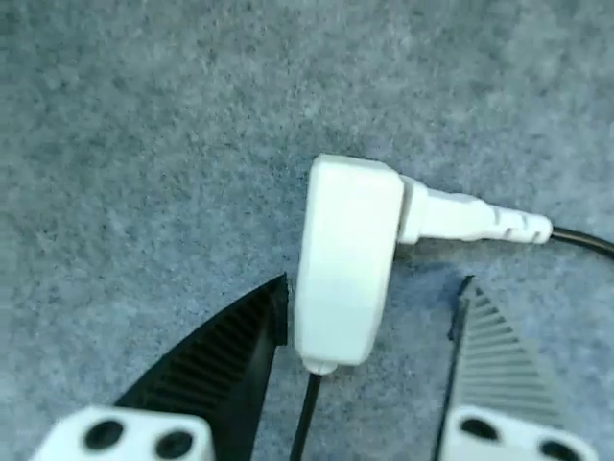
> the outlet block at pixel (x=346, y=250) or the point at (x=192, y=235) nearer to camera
The outlet block at pixel (x=346, y=250)
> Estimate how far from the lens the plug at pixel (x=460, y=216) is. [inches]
Approx. 4.0 inches
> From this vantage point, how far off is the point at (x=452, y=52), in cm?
Approx. 11.0 centimeters
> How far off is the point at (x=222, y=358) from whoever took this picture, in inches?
Approx. 3.8 inches
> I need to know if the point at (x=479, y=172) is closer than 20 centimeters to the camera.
Yep
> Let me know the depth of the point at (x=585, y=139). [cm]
Approx. 10.8 centimeters
